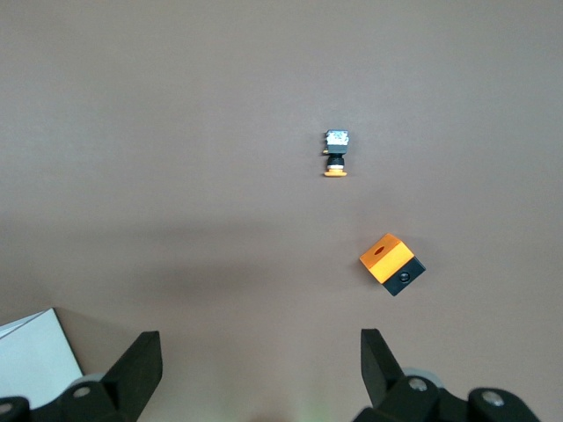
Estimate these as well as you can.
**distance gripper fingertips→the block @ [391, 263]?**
~43.3 centimeters.

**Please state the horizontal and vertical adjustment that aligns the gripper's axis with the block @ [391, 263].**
19.1 centimeters right, 6.8 centimeters down.

